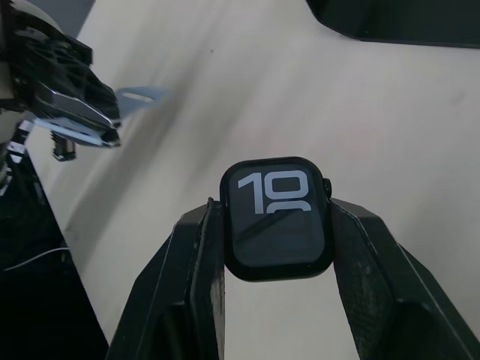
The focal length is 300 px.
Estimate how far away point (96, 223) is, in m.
0.320
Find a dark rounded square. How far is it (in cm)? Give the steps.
Location: (275, 202)
Endpoints: (272, 159), (280, 278)
Size in pixels = sqrt((280 - 272)^2 + (278 - 159)^2) = 119 px
Real size ≈ 3.9 cm
Depth = focal length * real size / size in pixels = 300 * 3.9 / 119 = 9.8 cm
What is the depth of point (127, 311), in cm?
5.8
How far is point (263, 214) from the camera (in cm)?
9.3
